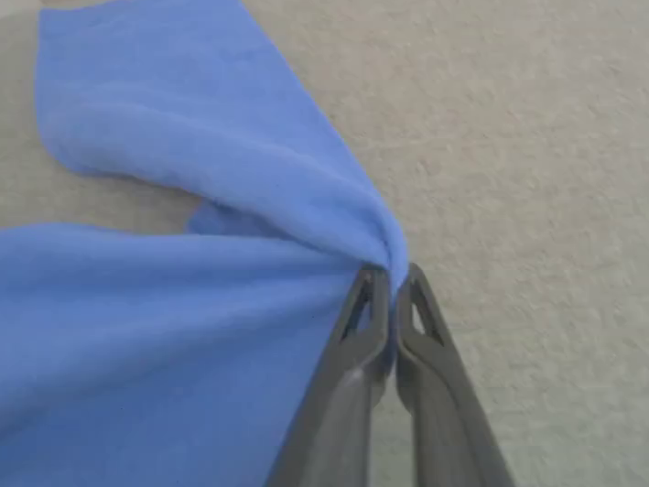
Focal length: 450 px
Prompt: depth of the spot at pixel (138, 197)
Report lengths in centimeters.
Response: 19.0 centimeters

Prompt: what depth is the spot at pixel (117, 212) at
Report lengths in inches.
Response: 7.4 inches

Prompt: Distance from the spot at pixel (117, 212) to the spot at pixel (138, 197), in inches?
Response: 0.4 inches

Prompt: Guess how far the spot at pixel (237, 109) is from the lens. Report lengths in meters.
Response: 0.189 meters

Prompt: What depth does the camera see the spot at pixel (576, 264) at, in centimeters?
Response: 15.7 centimeters

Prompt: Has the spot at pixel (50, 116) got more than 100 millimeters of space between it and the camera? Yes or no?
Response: yes

